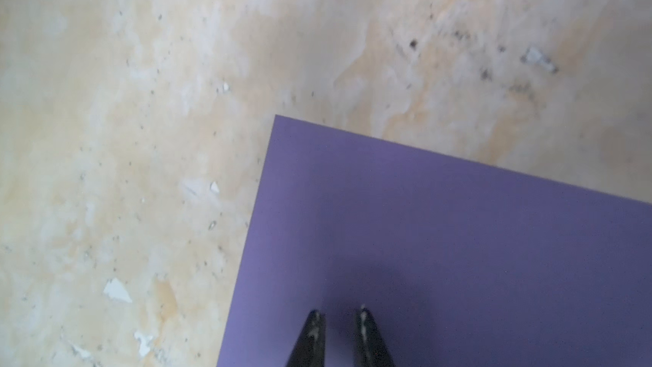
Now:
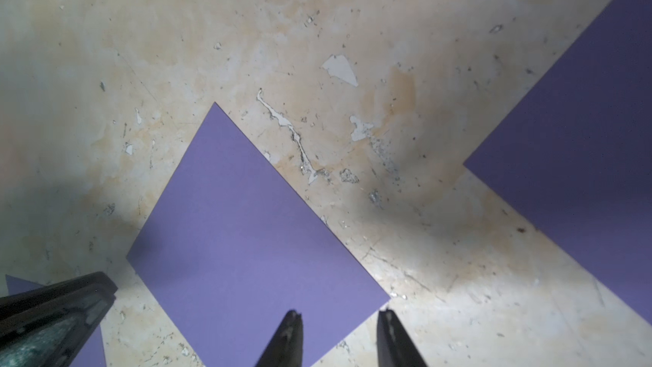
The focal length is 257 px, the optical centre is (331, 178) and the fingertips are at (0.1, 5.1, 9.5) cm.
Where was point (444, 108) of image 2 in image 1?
[199, 303]
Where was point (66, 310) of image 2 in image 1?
out of view
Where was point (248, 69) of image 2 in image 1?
[50, 311]
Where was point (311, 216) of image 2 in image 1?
out of view
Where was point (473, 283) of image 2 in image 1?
out of view
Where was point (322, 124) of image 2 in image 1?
[114, 347]
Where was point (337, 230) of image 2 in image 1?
out of view
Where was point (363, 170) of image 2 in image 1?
out of view
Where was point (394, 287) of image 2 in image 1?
out of view
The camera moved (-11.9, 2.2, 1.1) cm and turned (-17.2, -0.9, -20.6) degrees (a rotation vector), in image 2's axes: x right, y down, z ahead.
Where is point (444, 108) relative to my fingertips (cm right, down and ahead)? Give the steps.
In image 1: (199, 303)
Lens distortion: small
Corrected for the turn = (199, 303) rotated by (17.2, 0.9, 20.6) degrees = (193, 170)
Parallax in x = 193 − 444 = -251 px
Pixels from centre = 193 − 331 = -138 px
Depth = (focal length × move right − pixels from centre × move ahead) / parallax = (257 × (-11.9) − (-138) × 1.1) / (-251) = (-3058.3 − (-151.8)) / (-251) = -2906.5 / (-251) = 11.6 cm
Right of the camera ≈ 5.1 cm
Down from the camera ≈ -3.0 cm
From the fingertips = (right, down, depth) − fingertips = (5.1, -3.0, 11.6) − (0.1, 5.1, 9.5) = (5.0, -8.1, 2.1) cm
Between the fingers? no
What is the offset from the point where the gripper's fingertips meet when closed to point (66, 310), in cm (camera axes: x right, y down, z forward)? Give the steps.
In image 1: out of view, so can't triangulate
Depth by eye ≈ 13.7 cm
Right of the camera ≈ -14.3 cm
Down from the camera ≈ 6.6 cm
From the fingertips = (right, down, depth) − fingertips = (-14.3, 6.6, 13.7) − (0.1, 5.1, 9.5) = (-14.4, 1.5, 4.2) cm
Between the fingers? no
